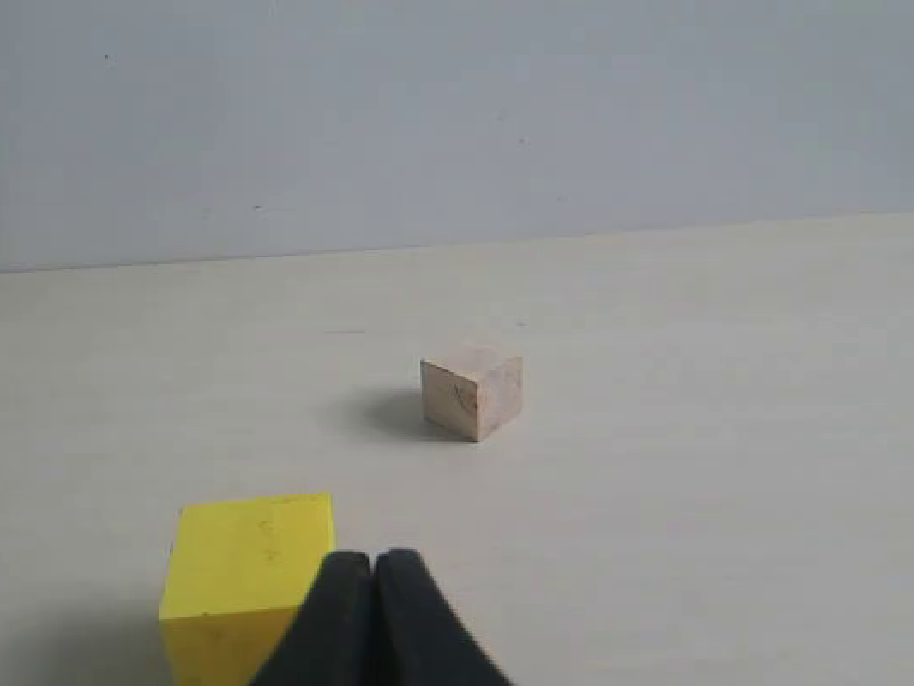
### Left or right: which way must the jaws travel to line up with the smaller pale wood cube at (470, 385)?
Options: right | left
right

### left or right of the gripper, the yellow cube at (249, 556)?
Options: right | left
left

### Report the distance the smaller pale wood cube at (470, 385) lies ahead of the fingertips along the gripper's heading.
Options: 7.0 in | 12.2 in
12.2 in

### how far ahead of the gripper tips is the yellow cube at (249, 556) along its axis
Options: 13.5 in | 6.6 in
6.6 in

